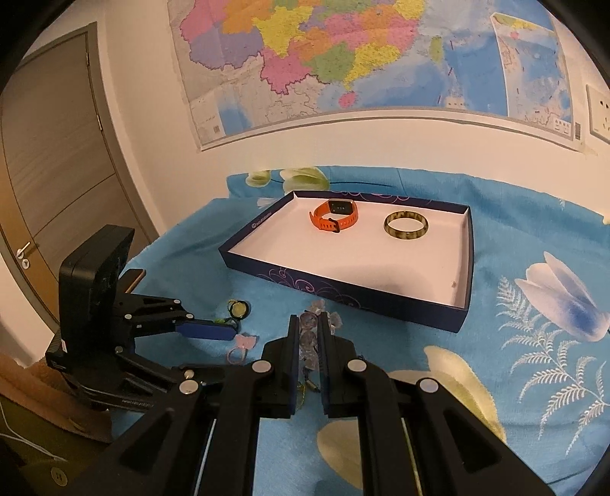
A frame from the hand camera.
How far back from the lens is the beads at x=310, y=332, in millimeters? approximately 130 millimeters
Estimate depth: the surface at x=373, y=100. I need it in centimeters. approximately 31.3 centimeters
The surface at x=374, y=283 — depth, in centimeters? approximately 23.4 centimeters
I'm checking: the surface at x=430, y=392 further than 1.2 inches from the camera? yes
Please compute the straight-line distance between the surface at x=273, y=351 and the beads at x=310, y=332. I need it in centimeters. approximately 4.4 centimeters
